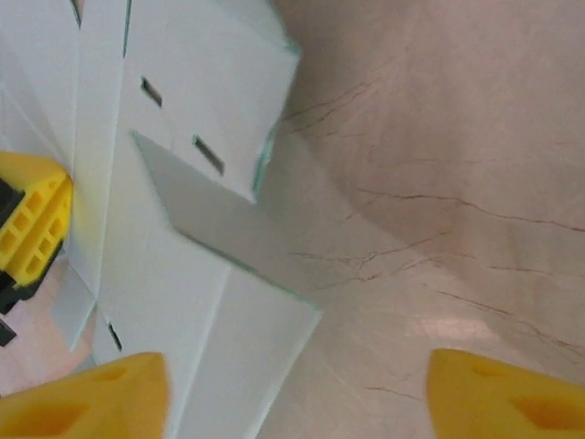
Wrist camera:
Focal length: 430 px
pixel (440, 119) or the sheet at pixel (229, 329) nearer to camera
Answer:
pixel (440, 119)
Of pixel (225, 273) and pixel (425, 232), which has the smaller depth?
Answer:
pixel (425, 232)
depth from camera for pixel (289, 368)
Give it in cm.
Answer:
15.3
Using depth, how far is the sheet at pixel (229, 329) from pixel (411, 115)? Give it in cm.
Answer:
11.1
